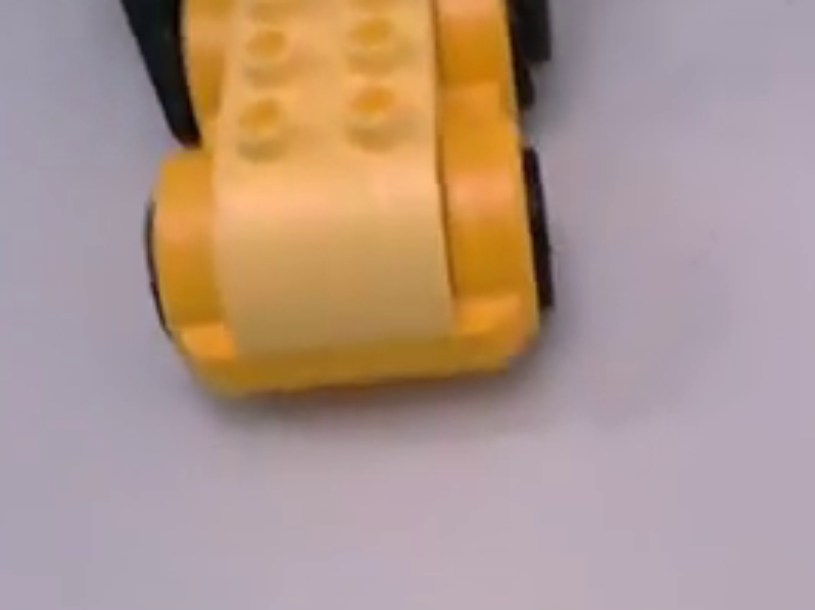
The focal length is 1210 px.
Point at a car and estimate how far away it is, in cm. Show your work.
Position in the image: (335, 231)
Opposite edges: (168, 160), (518, 125)
Size in pixels = √((518 - 168)² + (160 - 125)²) = 352 px
True size ≈ 5.5 cm
Depth = focal length × true size / size in pixels = 1210 × 5.5 / 352 = 18.9 cm
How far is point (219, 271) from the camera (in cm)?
17.7
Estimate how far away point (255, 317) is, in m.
0.179
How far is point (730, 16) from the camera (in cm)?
24.7
